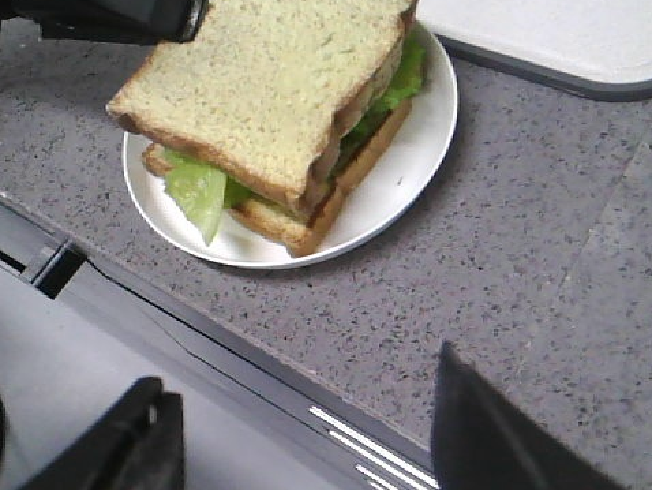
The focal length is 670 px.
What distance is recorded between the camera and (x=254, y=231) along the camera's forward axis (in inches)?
13.36

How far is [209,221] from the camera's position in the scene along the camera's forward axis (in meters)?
0.297

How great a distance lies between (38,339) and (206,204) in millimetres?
1161

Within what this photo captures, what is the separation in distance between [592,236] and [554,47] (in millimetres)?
111

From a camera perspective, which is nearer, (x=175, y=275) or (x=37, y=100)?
(x=175, y=275)

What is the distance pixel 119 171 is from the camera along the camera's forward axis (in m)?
0.390

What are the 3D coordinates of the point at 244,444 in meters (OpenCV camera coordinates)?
(-0.141, 0.344, 1.162)

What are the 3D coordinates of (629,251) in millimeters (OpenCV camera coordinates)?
(134, 3, 307)

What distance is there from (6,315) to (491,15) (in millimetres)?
1268

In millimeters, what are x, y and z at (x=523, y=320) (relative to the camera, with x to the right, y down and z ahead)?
(86, 33, 301)

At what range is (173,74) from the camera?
33.3 cm

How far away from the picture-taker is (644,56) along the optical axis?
0.346 metres

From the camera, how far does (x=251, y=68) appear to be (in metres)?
0.315

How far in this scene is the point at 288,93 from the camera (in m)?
0.298

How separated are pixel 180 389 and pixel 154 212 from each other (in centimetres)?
93.9

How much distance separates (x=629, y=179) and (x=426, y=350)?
0.413ft

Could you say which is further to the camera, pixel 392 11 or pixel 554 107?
pixel 554 107

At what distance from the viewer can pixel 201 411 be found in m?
1.202

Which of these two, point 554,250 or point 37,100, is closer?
point 554,250

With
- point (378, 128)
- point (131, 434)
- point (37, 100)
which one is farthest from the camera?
point (37, 100)

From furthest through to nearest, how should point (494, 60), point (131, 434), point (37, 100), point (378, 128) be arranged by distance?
point (37, 100), point (494, 60), point (378, 128), point (131, 434)

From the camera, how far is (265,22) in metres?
0.332

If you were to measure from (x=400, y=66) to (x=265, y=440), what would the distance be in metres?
0.927
